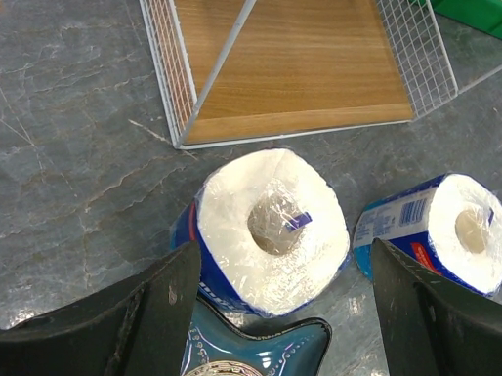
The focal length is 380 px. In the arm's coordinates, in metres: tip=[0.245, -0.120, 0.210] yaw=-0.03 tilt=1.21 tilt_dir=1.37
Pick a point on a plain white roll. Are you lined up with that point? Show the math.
Plain white roll: pixel (279, 271)
Where the gripper would land if lowered vertically: (223, 272)
Offset right in the picture ≈ 0.036 m
Offset up in the picture ≈ 0.002 m
Picture right, in the arm's axes = (cos(yaw), sin(yaw)) = (cos(-0.03), sin(-0.03)) = (1.000, -0.030)
Picture up, in the arm's axes = (-sin(yaw), cos(yaw)) = (0.030, 1.000)
Move = offset right × picture right + offset up × picture up = 0.036 × (1.000, -0.030) + 0.002 × (0.030, 1.000) = (0.036, 0.001) m
New position = tip + move = (0.245, -0.120) + (0.036, 0.001) = (0.281, -0.119) m
Distance to move = √(0.036² + 0.001²) = 0.036 m
Lined up (within 0.02 m)? 0.036 ≥ 0.02, so no
